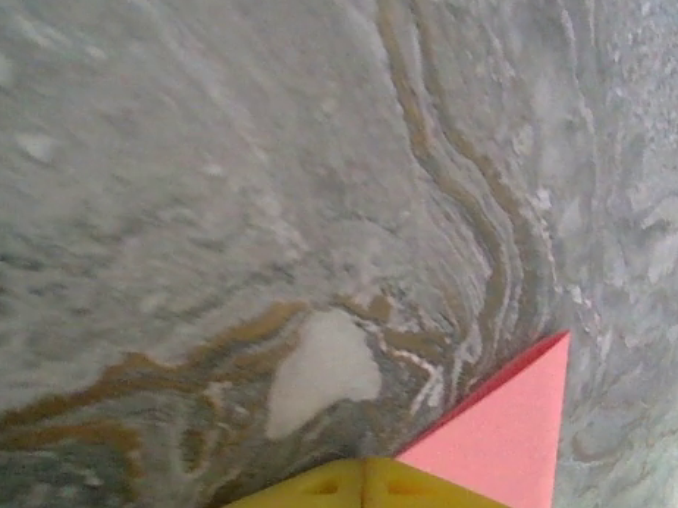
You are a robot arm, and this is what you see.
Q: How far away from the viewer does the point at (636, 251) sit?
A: Approximately 0.152 metres.
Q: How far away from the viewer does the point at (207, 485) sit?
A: Approximately 0.072 metres.
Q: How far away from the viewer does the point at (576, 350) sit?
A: Approximately 0.141 metres.
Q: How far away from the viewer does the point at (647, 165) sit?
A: Approximately 0.142 metres.
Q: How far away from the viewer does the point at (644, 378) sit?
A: Approximately 0.188 metres.
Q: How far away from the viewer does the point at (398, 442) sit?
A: Approximately 0.099 metres.
